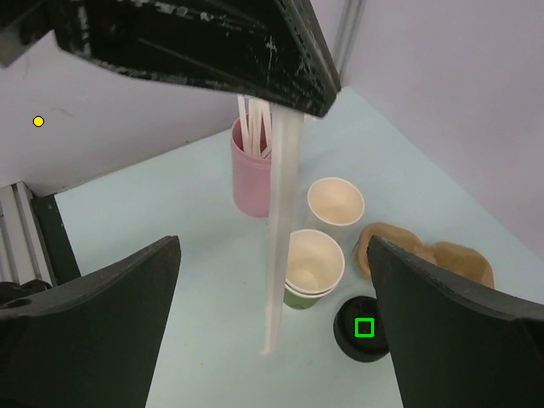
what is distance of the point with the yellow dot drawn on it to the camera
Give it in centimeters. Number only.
54.1
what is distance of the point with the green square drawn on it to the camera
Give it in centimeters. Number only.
46.8
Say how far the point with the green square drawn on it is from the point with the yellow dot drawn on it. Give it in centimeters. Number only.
60.8
